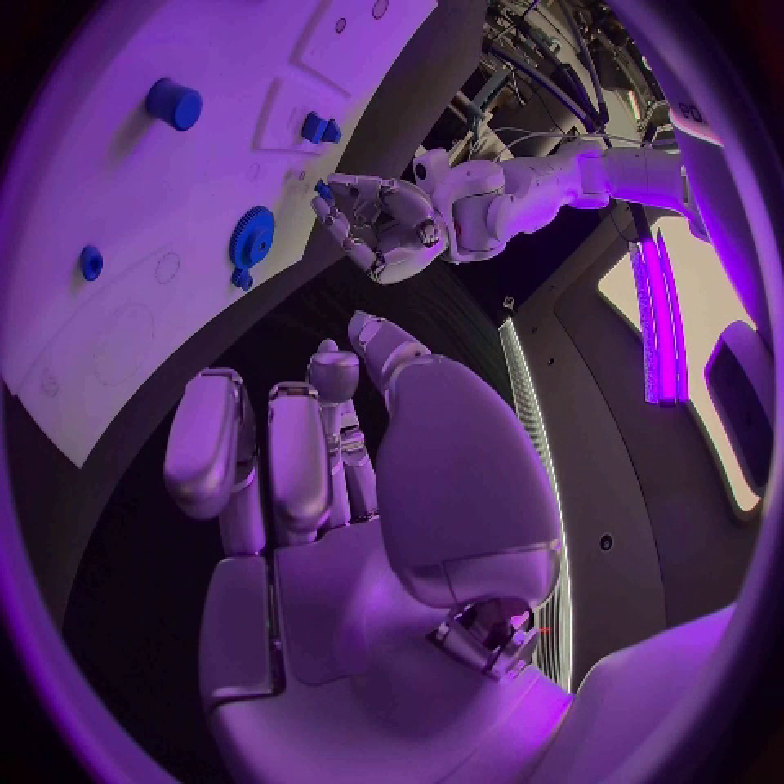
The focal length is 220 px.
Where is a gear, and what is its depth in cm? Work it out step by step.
Position in the image: (249, 237)
Endpoints: (238, 266), (267, 209)
Span in pixels = √((267 - 238)² + (266 - 209)²) = 64 px
Physical span ≈ 5.7 cm
Distance from the camera = focal length × physical span / span in pixels = 220 × 5.7 / 64 = 19.6 cm
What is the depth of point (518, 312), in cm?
248.0
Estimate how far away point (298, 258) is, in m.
0.345
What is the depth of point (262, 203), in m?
0.177
